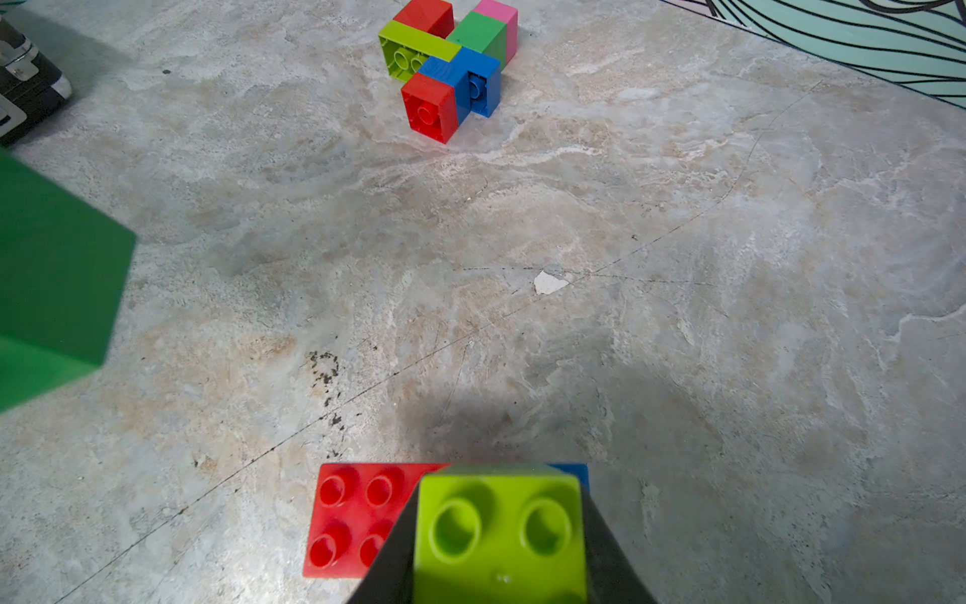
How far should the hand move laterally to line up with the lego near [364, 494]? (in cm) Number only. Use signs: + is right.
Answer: -4.4
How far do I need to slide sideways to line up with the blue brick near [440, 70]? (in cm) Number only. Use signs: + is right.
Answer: -3.9
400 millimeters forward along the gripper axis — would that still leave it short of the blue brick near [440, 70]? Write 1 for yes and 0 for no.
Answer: 0
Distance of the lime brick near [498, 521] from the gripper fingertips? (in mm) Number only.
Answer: 36
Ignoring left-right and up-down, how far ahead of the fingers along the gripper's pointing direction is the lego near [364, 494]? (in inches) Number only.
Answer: 0.5
